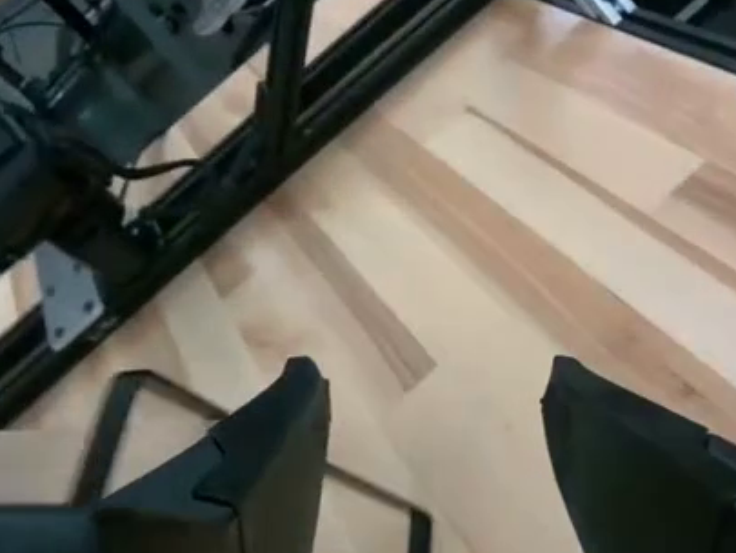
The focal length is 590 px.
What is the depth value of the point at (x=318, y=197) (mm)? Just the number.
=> 426
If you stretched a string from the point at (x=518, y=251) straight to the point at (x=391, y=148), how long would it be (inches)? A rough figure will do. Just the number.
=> 5
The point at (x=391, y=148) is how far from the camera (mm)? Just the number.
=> 419
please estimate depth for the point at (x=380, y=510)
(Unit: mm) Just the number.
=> 285
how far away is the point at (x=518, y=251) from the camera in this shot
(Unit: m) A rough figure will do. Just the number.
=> 0.33
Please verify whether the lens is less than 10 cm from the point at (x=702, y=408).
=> no
